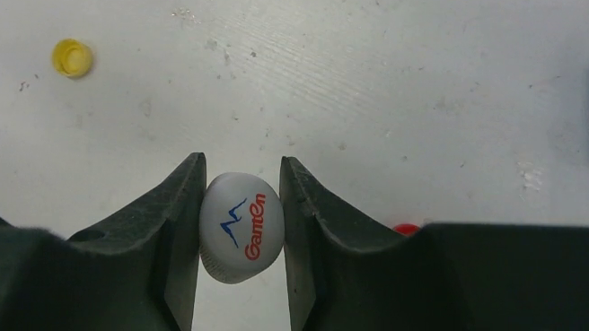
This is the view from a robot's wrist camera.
(1) If the arm must approach the white cap located at (x=241, y=209) from the side without crossing over the yellow cap located at (x=72, y=53) in the image, should it come from the right or left?
Solution: Right.
(2) After a horizontal flip of the picture, would the yellow cap located at (x=72, y=53) sit further to the left or right than the white cap located at (x=241, y=209)?
Solution: Right.
(3) Suppose a cable pulls the white cap located at (x=241, y=209) and the yellow cap located at (x=72, y=53) toward the lens at the same speed. Does the white cap located at (x=241, y=209) arrive first?
Solution: Yes.
